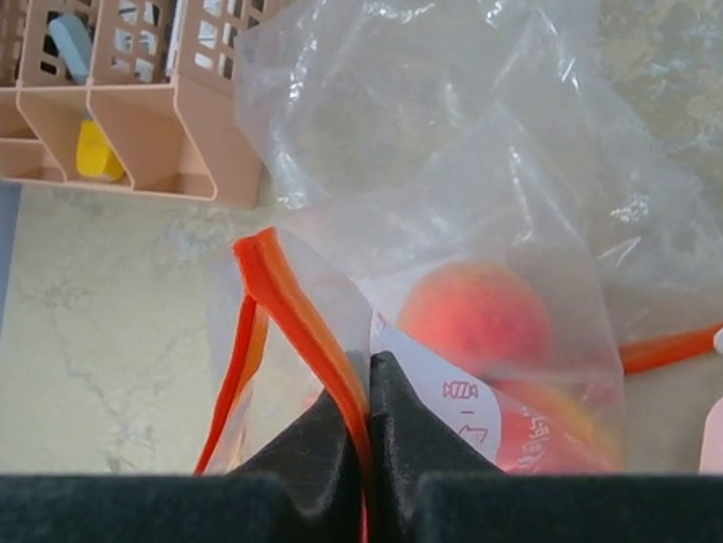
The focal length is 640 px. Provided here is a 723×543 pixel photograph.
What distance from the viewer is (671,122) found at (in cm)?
33.2

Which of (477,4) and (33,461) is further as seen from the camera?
(33,461)

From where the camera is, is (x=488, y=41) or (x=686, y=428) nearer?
(x=686, y=428)

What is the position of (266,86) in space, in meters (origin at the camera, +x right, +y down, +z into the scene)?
(-0.065, -0.127, 0.447)

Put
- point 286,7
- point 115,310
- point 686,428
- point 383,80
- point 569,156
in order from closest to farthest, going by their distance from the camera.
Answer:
point 686,428 → point 569,156 → point 383,80 → point 286,7 → point 115,310

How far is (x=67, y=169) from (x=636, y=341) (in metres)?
0.431

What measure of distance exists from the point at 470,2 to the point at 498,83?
0.055m

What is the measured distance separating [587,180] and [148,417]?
372 millimetres

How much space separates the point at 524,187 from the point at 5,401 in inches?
20.63

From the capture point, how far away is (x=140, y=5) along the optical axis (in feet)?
1.508

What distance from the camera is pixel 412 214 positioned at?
0.389 m

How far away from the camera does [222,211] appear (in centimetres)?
48.1

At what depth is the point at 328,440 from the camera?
0.091 m

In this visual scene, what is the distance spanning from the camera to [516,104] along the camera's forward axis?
37.0cm

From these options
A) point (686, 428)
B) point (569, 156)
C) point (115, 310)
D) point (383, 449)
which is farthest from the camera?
point (115, 310)

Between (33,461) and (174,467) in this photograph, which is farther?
(33,461)

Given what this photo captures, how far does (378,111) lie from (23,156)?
0.329m

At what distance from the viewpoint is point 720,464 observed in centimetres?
23.6

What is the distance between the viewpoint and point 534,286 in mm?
334

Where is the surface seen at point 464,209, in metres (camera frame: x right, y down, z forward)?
(0.060, -0.036, 0.372)

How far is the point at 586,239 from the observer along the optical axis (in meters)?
0.344

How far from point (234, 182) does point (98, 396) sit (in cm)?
23.4

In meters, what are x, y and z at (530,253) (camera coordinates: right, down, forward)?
(0.092, -0.010, 0.346)
